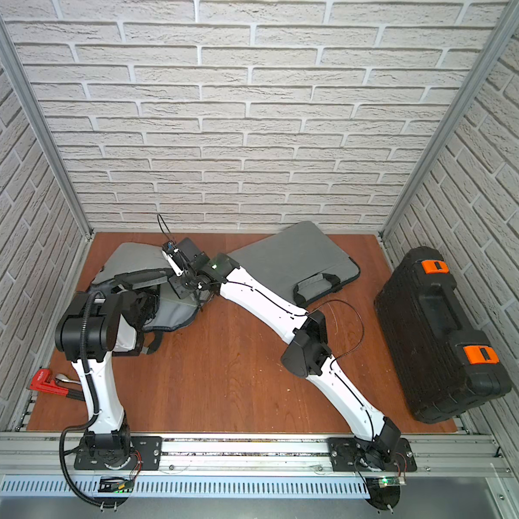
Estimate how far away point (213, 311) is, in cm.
101.5
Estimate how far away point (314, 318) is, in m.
0.603
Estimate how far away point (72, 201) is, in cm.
112.4
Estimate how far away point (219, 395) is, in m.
0.845
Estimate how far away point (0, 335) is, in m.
0.787
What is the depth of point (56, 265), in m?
1.057
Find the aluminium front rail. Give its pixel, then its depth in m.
(12, 453), 0.768 m
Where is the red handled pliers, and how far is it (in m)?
(42, 380), 0.851 m
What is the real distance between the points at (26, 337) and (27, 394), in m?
0.162
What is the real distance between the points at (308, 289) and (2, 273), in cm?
86.8
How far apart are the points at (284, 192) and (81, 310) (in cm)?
81.2
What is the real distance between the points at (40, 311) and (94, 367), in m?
0.508
